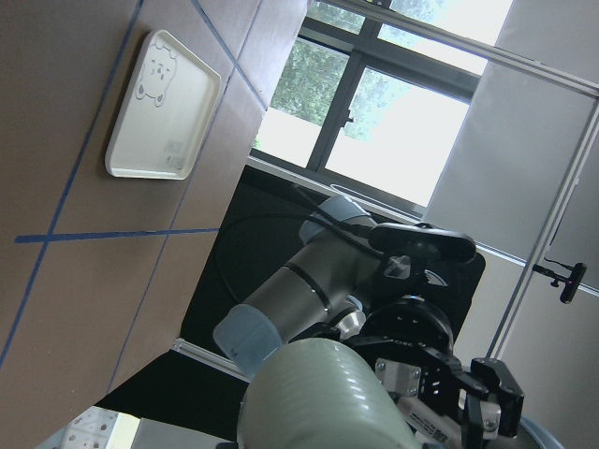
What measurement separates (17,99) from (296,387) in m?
0.437

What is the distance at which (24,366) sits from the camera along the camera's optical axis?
2.054ft

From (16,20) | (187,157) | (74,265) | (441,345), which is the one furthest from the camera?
(187,157)

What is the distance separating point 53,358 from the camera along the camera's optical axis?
699mm

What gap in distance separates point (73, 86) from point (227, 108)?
0.539 meters

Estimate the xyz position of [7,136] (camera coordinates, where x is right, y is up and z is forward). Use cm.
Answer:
(-29.6, 9.2, 43.9)

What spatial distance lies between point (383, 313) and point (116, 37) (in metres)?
0.464

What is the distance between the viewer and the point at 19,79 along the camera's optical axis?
0.427 metres

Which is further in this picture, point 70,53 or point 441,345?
point 70,53

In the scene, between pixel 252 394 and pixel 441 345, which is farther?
pixel 441 345

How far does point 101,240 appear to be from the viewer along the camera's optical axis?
0.701 m

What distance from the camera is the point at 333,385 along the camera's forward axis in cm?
15.1

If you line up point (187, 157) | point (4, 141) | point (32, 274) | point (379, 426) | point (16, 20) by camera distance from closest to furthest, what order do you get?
1. point (379, 426)
2. point (16, 20)
3. point (4, 141)
4. point (32, 274)
5. point (187, 157)

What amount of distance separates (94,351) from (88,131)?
0.469 m

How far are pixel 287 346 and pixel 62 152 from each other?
468mm

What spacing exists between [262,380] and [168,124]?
0.681 m

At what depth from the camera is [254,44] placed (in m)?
1.026

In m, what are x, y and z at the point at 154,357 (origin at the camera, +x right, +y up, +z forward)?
(-0.409, -0.369, 1.229)

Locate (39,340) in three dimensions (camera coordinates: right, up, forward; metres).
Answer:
(-0.382, -0.166, 0.637)

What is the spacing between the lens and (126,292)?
0.873m

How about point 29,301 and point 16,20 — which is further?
point 29,301

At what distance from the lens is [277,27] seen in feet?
3.774

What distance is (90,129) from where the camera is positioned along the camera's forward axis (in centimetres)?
56.4
